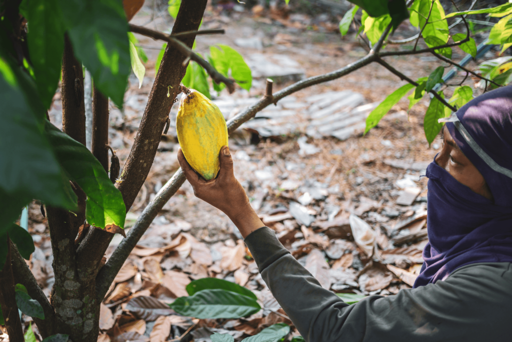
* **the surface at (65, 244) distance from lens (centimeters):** 78.9
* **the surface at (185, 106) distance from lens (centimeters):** 78.1
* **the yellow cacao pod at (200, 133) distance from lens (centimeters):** 76.7
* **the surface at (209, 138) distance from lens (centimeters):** 77.2
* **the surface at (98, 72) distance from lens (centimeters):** 42.2
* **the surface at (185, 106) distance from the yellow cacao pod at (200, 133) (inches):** 2.3
